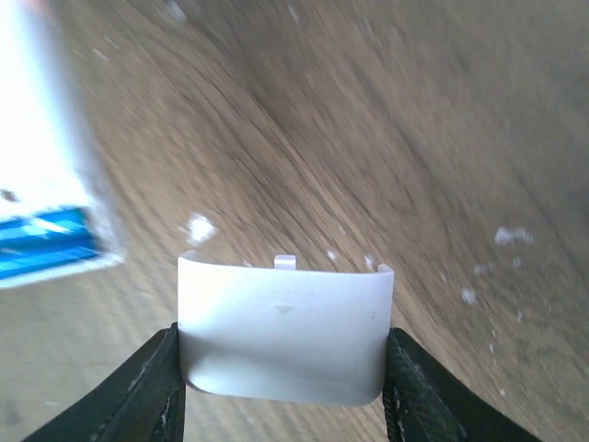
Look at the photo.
Can you tell how far point <199, 92> is from the camera? A rough figure will do.

250 mm

Could you tell me how far apart point <561, 322> and point <434, 82> really are? A rough figure will do.

168 mm

Compared with point <561, 322>, is point <130, 61> farther from the camera?

Yes

Measure point <130, 61> to point <199, 92>, straight line. A rough figure will do.

59 mm

Depth to point <434, 82>, please. A rough figure will do.

237 mm

Camera-to-point <451, 160> range? A rough figure will do.

229 mm

300 mm — is point <274, 108> closer than that to the camera?

Yes

Give me the depth of point <400, 88>. A rough figure will do.

238 mm

